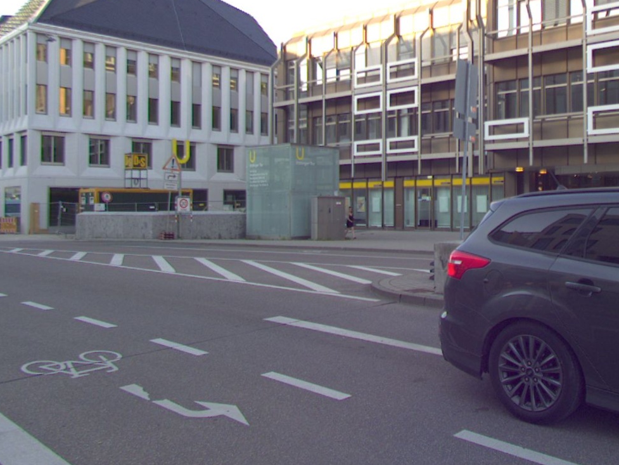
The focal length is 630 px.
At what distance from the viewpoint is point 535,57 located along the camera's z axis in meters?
26.6

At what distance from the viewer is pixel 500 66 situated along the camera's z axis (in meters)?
28.1

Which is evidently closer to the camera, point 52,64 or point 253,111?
point 52,64

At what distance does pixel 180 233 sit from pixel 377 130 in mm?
15099

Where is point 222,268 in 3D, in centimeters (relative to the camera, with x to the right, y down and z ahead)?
(-192, 77, 1500)

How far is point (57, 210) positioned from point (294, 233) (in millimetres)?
19456

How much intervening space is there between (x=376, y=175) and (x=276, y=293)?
28093 mm

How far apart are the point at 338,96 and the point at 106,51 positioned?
1849 centimetres

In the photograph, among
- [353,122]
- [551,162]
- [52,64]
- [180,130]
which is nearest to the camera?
[551,162]

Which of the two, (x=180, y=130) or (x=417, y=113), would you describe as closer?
(x=417, y=113)

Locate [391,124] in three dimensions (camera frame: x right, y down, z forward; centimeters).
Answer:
(522, -663, 3956)

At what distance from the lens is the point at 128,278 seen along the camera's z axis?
12.8 m

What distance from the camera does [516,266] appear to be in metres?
3.95

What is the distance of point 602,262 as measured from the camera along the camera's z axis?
11.6ft

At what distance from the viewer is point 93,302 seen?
976 centimetres

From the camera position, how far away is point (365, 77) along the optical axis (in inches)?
1705

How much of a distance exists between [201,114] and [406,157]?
2149 cm

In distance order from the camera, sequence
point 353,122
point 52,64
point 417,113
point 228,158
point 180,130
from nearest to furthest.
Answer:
point 417,113
point 353,122
point 52,64
point 180,130
point 228,158

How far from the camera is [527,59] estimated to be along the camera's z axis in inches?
1068

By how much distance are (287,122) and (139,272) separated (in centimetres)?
3064

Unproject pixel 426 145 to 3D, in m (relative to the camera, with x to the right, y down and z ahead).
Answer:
(6.46, -4.67, 34.46)

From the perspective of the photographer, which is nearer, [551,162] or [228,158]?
[551,162]

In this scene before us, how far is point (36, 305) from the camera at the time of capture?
975 cm
